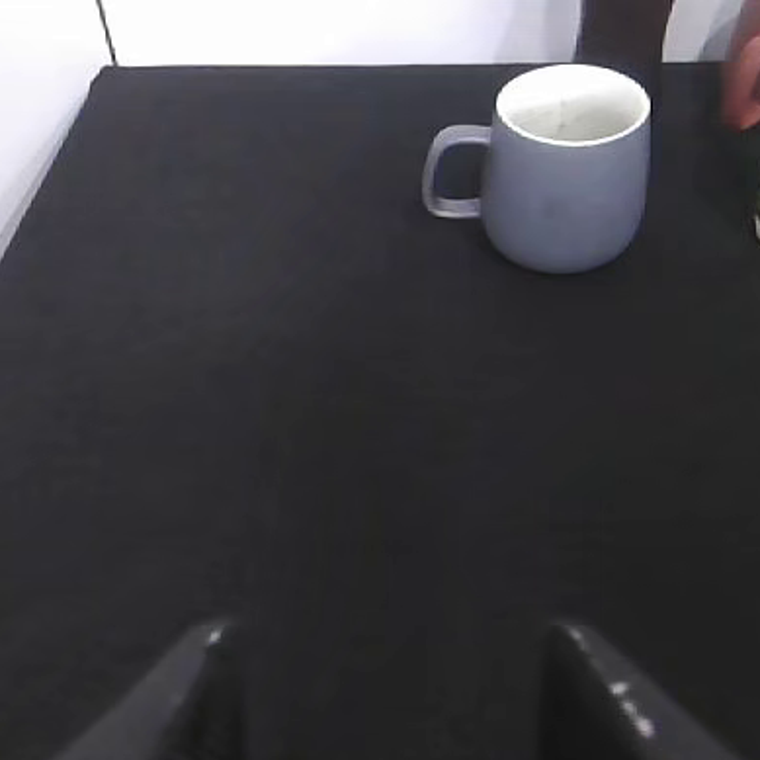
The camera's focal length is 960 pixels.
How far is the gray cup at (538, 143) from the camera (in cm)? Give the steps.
Real size ≈ 10.6 cm
Edges: (527, 266), (545, 66)
Apparent size = sqrt((545 - 527)^2 + (266 - 66)^2) = 201 px
Distance from the camera = focal length * real size / apparent size = 960 * 10.6 / 201 = 50.6 cm
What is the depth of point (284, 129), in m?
0.637
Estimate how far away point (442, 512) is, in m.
0.419
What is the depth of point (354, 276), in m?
0.531
